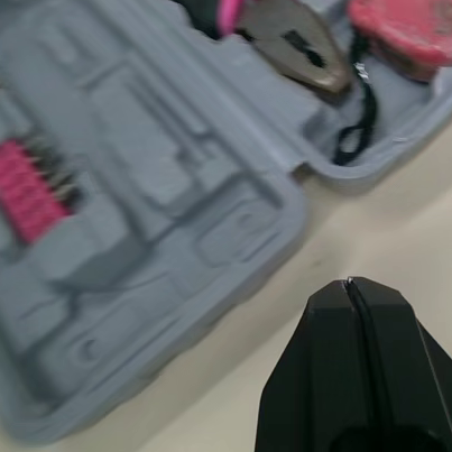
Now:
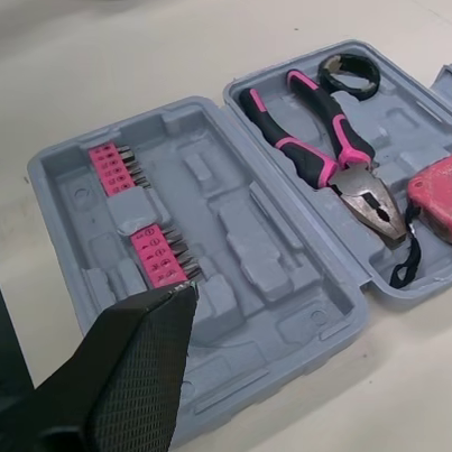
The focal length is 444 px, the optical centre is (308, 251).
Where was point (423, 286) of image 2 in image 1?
[379, 154]
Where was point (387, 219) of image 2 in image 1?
[321, 64]
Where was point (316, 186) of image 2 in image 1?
[218, 36]
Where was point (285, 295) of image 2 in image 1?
[195, 203]
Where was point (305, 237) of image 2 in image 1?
[208, 116]
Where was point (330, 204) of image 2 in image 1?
[239, 59]
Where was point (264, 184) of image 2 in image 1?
[143, 51]
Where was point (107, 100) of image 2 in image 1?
out of view
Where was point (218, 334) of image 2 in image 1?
[115, 275]
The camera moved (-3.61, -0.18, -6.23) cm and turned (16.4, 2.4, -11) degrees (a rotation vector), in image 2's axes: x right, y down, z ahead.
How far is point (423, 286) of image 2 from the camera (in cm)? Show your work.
In image 1: (379, 154)
Lens distortion: small
Without the rotation = (379, 154) rotated by (-16.4, -2.4, 11) degrees = (364, 295)
Shift in x = 364 - 423 = -59 px
Pixels from centre = 364 - 308 = 56 px
Depth = (focal length × move right - pixels from centre × move ahead) / shift = (444 × (-3.61) - 56 × (-6.23)) / (-59) = (-1602.84 - (-348.88)) / (-59) = -1253.96 / (-59) = 21.3 cm
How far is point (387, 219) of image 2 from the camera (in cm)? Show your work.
In image 1: (321, 64)
Lens distortion: small
Without the rotation = (321, 64) rotated by (-16.4, -2.4, 11) degrees = (323, 204)
Shift in x = 323 - 387 = -64 px
Pixels from centre = 323 - 308 = 15 px
Depth = (focal length × move right - pixels from centre × move ahead) / shift = (444 × (-3.61) - 15 × (-6.23)) / (-64) = (-1602.84 - (-93.45)) / (-64) = -1509.39 / (-64) = 23.6 cm
